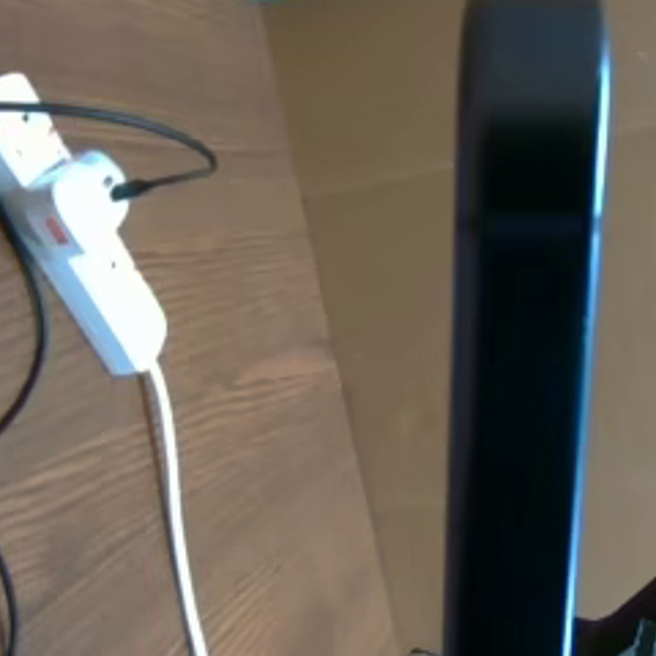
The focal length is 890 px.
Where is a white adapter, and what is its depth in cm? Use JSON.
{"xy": [53, 184], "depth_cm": 52.6}
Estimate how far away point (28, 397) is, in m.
0.549
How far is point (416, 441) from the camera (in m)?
1.058
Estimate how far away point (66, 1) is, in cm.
64.1
